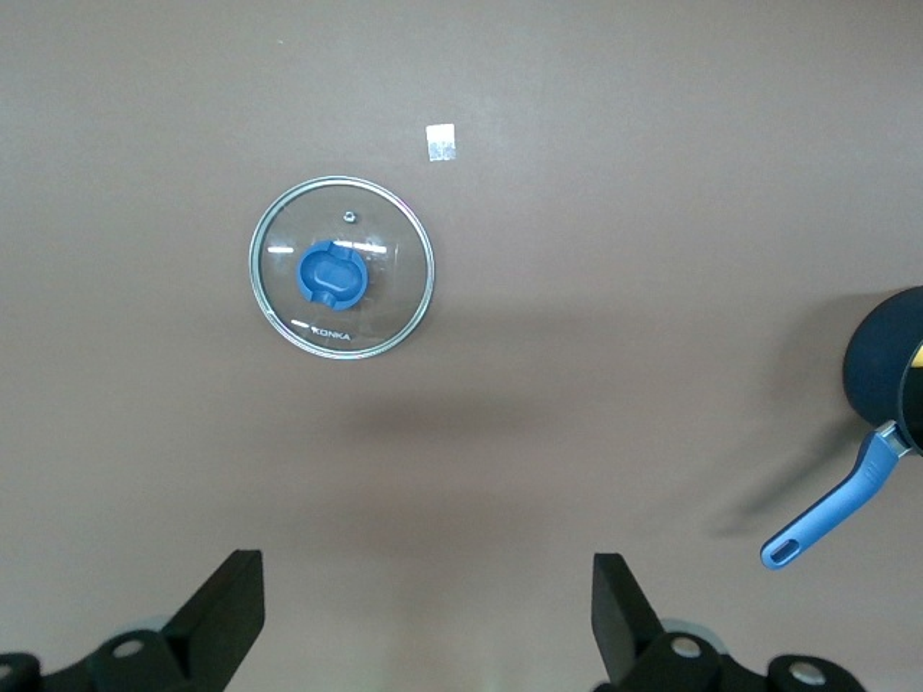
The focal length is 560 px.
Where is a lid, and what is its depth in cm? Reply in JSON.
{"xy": [341, 253], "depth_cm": 48.0}
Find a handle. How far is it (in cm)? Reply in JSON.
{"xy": [883, 447], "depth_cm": 51.9}
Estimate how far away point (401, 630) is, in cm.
63.8
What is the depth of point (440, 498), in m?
0.597
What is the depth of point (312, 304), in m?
0.537
